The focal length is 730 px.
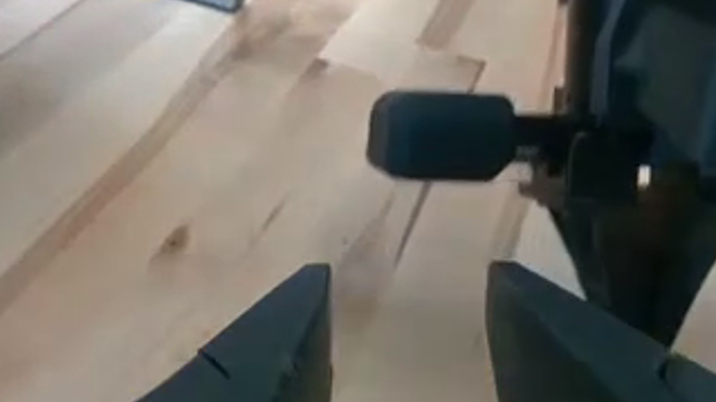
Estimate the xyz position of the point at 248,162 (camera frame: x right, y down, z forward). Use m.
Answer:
(-0.050, -0.017, 0.327)

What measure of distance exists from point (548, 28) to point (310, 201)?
225 mm

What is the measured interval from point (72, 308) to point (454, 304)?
0.459 feet

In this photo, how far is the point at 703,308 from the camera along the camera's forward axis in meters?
0.294

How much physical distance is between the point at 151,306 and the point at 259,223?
0.190 feet

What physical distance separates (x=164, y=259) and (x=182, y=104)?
0.335 feet

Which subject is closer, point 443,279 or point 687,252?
point 687,252

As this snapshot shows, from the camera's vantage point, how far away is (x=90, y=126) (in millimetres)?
333

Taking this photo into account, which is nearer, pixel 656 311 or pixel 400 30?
pixel 656 311

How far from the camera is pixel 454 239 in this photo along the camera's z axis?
1.007ft

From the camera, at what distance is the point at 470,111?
236 mm

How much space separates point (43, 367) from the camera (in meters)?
0.241

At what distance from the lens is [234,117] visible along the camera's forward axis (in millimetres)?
349

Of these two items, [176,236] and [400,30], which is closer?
[176,236]

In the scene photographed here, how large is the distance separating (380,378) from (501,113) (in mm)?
99

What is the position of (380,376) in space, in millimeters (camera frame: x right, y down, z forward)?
(8, 60, 254)

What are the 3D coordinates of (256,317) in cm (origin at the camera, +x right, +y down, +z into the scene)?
(-1.2, 1.3, 8.5)

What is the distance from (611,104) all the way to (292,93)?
184 millimetres

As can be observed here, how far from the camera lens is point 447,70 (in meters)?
0.402

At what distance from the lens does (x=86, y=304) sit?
0.261 m

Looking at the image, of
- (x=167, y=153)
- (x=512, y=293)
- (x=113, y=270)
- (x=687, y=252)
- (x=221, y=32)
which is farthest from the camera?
(x=221, y=32)

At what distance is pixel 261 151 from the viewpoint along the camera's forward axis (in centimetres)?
33.5

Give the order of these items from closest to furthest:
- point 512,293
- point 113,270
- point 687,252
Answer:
point 512,293 → point 687,252 → point 113,270
